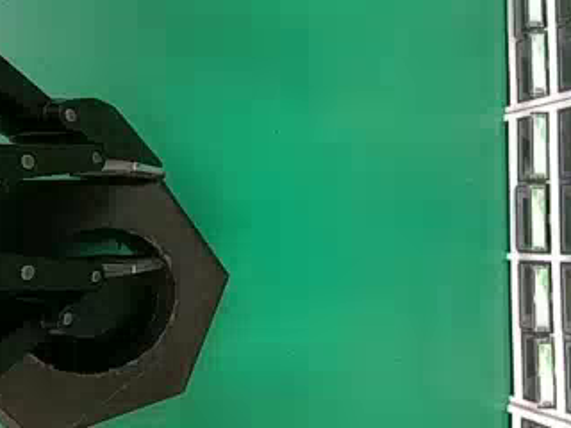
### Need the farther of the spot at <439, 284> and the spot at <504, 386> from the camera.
the spot at <504, 386>

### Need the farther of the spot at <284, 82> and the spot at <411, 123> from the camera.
the spot at <411, 123>

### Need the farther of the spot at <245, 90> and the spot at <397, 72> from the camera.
the spot at <397, 72>

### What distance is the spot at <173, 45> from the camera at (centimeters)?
21.7 centimeters

